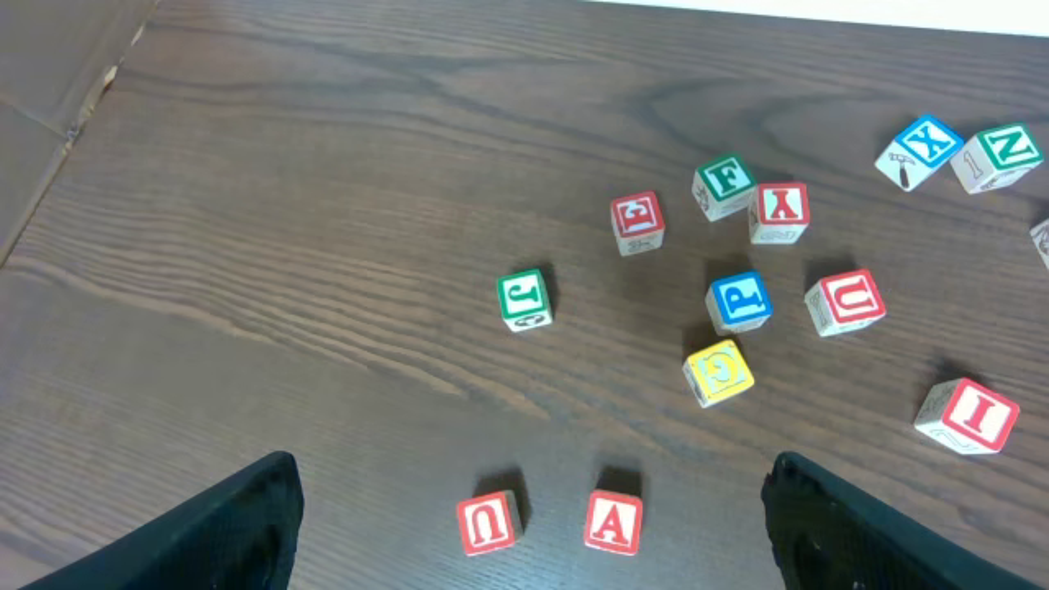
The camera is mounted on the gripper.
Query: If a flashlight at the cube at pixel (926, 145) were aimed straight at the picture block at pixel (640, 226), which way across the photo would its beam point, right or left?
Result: left
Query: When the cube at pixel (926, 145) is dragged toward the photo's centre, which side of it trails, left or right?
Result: right
